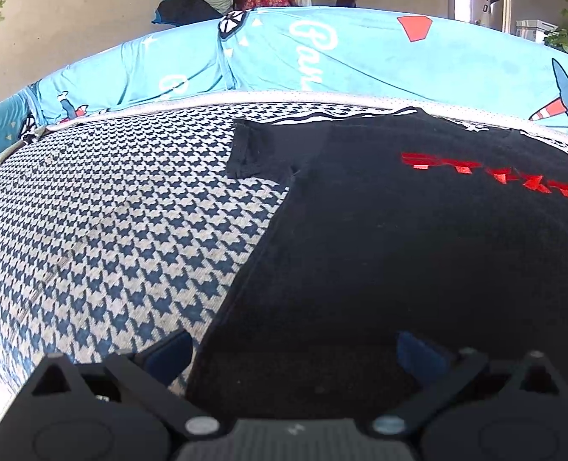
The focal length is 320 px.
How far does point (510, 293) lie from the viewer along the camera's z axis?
0.16 metres

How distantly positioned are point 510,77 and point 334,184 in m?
0.43

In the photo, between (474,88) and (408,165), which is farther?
(474,88)

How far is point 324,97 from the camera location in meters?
0.49

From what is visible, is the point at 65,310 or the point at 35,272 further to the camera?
the point at 35,272

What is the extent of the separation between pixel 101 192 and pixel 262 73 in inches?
13.75

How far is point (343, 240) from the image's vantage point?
21.5cm

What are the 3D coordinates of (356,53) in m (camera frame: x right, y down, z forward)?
(0.120, -0.304, 0.467)

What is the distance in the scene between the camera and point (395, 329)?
15.9cm

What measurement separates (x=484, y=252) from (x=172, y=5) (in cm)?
225.9

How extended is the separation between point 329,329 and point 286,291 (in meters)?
0.04

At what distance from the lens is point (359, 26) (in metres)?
0.45

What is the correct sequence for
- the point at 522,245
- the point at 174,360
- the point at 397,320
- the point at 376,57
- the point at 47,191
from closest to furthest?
the point at 174,360
the point at 397,320
the point at 522,245
the point at 47,191
the point at 376,57

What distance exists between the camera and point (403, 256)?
19.8cm

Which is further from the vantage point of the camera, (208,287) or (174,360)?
(208,287)

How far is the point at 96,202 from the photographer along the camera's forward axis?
0.34 m

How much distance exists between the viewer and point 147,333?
0.18 metres

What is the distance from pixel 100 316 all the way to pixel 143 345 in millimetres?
50

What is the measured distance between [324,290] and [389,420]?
0.13m

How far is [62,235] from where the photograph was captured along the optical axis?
28.6 cm

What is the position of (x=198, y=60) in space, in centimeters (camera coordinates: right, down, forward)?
(-17.0, -34.1, 55.0)

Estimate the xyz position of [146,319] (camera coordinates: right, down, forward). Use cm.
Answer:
(-9.2, 5.7, 18.9)

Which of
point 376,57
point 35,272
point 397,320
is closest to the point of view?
point 397,320
